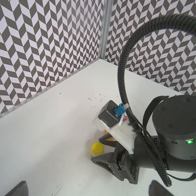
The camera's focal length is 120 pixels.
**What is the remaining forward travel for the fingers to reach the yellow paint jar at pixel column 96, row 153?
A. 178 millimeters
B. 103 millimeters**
A

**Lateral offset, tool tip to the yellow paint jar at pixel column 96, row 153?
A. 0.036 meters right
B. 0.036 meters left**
A

